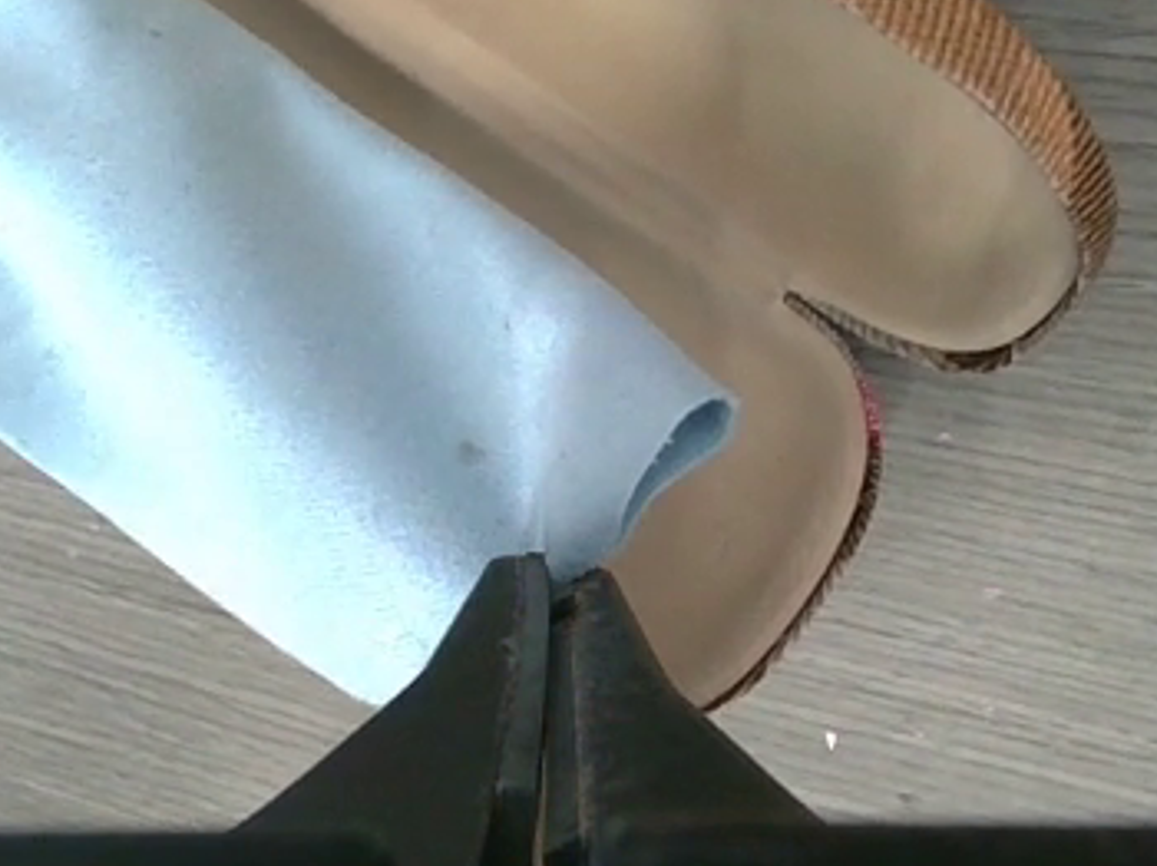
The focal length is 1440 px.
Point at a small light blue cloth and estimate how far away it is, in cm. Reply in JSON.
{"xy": [213, 299], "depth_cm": 16.0}
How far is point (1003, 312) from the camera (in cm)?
15.6
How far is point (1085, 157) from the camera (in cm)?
13.1
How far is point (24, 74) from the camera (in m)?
0.171
